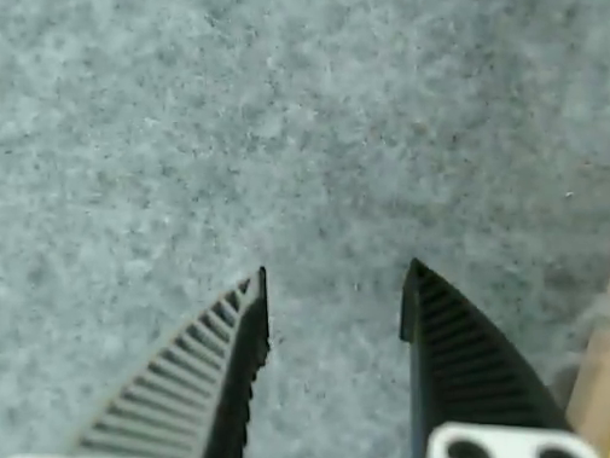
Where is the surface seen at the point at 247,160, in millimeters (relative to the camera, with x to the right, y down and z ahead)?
(-17, -20, 158)

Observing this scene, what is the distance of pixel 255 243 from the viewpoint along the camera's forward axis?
0.519 feet

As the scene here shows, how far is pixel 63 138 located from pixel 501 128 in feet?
0.415

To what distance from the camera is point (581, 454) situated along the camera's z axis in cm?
7.4

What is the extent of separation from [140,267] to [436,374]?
96 mm

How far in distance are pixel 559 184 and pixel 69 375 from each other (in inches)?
6.00

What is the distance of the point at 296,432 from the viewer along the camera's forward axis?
0.523ft

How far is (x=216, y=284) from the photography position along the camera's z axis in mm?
159

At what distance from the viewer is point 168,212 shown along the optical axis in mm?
158

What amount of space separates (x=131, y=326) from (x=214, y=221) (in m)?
0.038

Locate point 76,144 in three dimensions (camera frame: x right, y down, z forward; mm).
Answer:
(-65, -24, 158)

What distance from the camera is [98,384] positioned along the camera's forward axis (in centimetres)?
16.1

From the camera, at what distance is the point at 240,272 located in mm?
159

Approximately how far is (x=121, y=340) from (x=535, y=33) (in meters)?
0.151

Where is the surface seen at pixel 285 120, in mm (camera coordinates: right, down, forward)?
(-6, -32, 158)

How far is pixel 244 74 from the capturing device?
0.158 metres

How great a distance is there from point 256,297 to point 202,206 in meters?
0.049

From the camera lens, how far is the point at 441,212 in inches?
6.21
